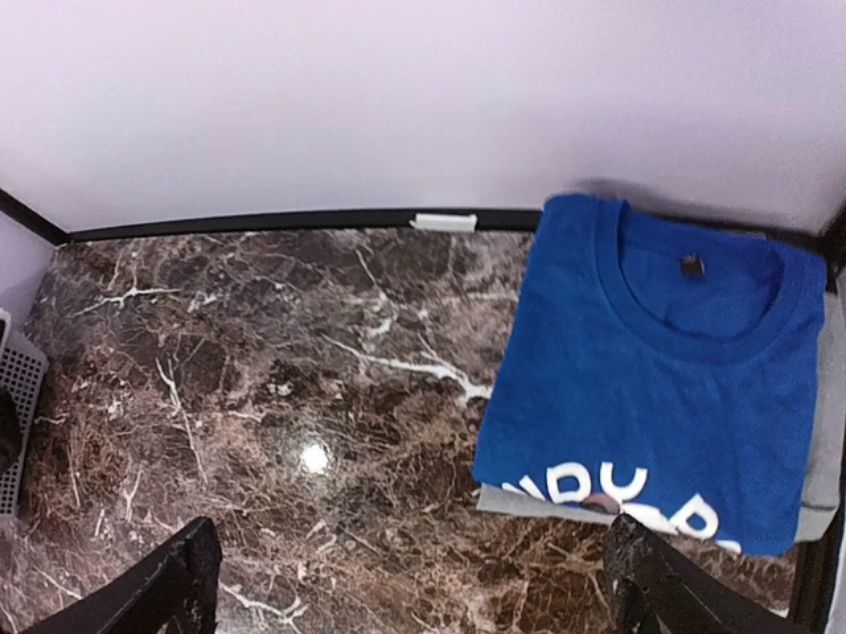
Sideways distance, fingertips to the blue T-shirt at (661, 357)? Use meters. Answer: 0.156 metres right
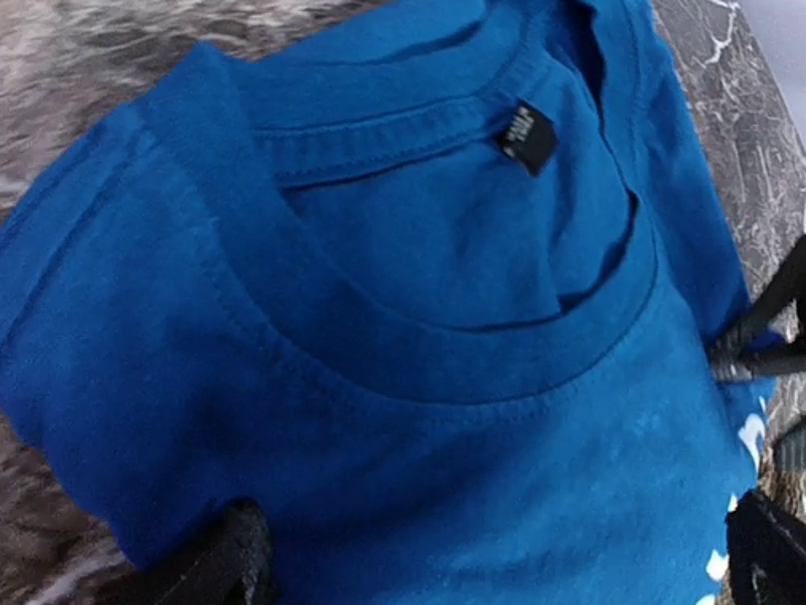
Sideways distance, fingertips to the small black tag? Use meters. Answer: 0.009 metres right
